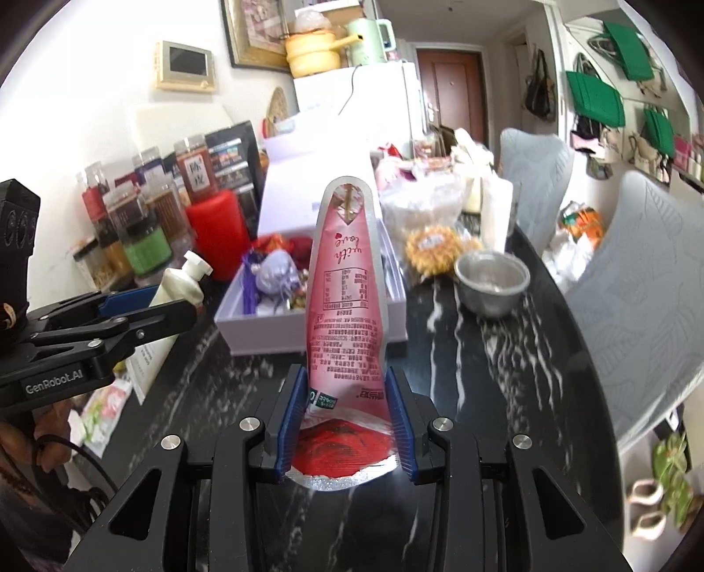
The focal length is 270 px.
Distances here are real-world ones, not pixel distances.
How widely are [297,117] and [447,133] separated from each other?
29.33 inches

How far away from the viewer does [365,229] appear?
0.133 metres

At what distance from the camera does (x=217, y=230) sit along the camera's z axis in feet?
1.337

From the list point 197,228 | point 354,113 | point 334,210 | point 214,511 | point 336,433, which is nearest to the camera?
point 214,511

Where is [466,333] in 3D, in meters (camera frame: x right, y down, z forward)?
(0.142, 0.039, 0.297)

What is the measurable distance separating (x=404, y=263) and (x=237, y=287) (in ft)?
0.804

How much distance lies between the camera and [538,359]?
0.245 m

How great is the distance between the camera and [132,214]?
309 millimetres

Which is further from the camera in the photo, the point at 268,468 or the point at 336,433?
the point at 336,433

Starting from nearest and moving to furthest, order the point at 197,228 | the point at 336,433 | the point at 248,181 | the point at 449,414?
the point at 336,433 < the point at 449,414 < the point at 197,228 < the point at 248,181

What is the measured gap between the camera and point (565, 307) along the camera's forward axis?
0.968ft

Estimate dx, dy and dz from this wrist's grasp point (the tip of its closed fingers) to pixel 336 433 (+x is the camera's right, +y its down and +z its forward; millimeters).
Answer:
(-5, 21, -21)

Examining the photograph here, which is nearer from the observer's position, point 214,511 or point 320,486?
point 214,511

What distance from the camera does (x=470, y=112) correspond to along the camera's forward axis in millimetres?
2785

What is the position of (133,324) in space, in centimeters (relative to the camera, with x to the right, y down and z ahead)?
(-11.0, 1.2, 10.9)

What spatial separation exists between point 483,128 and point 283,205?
382.7cm

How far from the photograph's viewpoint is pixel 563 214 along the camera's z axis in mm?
1404

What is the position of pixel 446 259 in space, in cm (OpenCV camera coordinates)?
(14.0, -5.7, 35.6)

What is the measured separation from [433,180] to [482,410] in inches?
14.57

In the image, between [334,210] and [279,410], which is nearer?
[279,410]

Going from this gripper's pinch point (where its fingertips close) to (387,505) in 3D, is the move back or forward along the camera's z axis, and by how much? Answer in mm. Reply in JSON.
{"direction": "forward", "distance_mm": 40}

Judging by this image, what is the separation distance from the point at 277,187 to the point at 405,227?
27.0 cm

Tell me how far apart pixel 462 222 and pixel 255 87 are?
2.920 feet

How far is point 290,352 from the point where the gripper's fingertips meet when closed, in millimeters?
200

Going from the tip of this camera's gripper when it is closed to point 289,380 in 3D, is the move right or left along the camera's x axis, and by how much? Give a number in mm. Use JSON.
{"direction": "left", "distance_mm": 23}

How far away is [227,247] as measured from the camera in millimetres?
432

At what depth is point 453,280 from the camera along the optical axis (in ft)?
1.238
